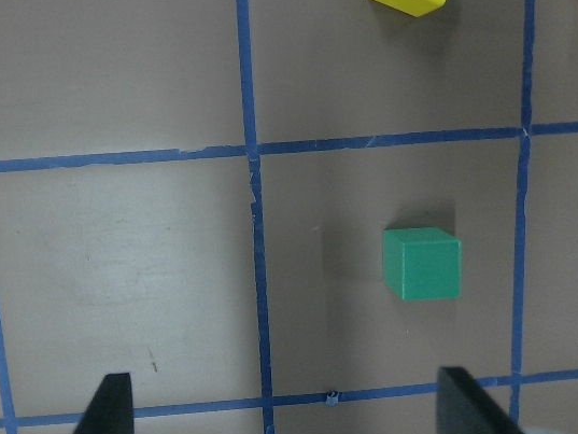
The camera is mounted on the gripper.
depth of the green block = 15.9 inches
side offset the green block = 5.2 inches to the right
